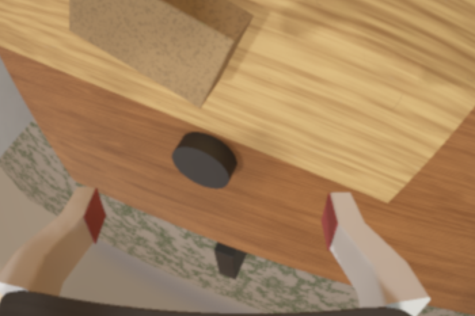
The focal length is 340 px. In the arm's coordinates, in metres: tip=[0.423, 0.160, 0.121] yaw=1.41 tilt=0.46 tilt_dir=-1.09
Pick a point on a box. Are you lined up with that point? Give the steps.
Box: at (154, 19)
Spot straight below the gripper: (291, 49)
Offset right in the picture ≈ -0.075 m
Offset up in the picture ≈ 0.023 m
Picture right, in the arm's axes = (cos(yaw), sin(yaw)) = (cos(1.41), sin(1.41)) = (0.160, 0.987)
Picture up, in the arm's axes = (-sin(yaw), cos(yaw)) = (-0.987, 0.160)
Move = offset right × picture right + offset up × picture up = -0.075 × (0.160, 0.987) + 0.023 × (-0.987, 0.160) = (-0.035, -0.070) m
New position = tip + move = (0.423, 0.160) + (-0.035, -0.070) = (0.388, 0.090) m
Distance to move = √((-0.035)² + (-0.070)²) = 0.078 m
Lined up (within 0.02 m)? 0.078 ≥ 0.02, so no
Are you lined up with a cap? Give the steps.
Cap: at (205, 160)
Spot straight below the gripper: (291, 49)
Offset right in the picture ≈ -0.057 m
Offset up in the picture ≈ -0.122 m
Picture right, in the arm's axes = (cos(yaw), sin(yaw)) = (cos(1.41), sin(1.41)) = (0.160, 0.987)
Picture up, in the arm's axes = (-sin(yaw), cos(yaw)) = (-0.987, 0.160)
Move = offset right × picture right + offset up × picture up = -0.057 × (0.160, 0.987) + (-0.122) × (-0.987, 0.160) = (0.111, -0.076) m
New position = tip + move = (0.423, 0.160) + (0.111, -0.076) = (0.534, 0.084) m
Distance to move = √(0.111² + (-0.076)²) = 0.135 m
Lined up (within 0.02 m)? 0.135 ≥ 0.02, so no
